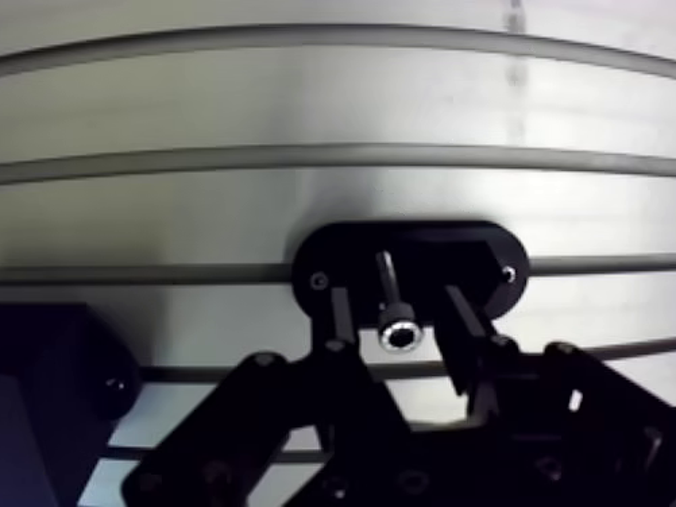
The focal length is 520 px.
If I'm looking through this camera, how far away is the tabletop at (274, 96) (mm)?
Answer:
Maybe 200mm.
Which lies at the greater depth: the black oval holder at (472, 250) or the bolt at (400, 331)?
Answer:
The black oval holder lies farther out.
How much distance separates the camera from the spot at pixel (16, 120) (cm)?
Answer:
Maybe 19.1cm.
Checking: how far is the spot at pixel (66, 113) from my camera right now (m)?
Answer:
0.193m.
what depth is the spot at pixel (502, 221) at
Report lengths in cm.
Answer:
Roughly 22.2cm from the viewpoint.
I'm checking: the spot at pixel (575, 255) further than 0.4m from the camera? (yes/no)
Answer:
no
